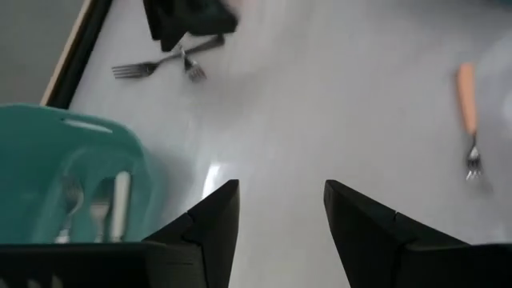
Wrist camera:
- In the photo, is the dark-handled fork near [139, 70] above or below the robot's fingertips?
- In the photo, the dark-handled fork near [139, 70] is above the robot's fingertips.
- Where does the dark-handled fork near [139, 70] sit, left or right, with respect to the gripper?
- Pretty sure it's left.
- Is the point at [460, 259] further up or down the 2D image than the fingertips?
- The point at [460, 259] is further down in the 2D image.
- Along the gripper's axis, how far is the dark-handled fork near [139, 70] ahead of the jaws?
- 324 millimeters ahead.
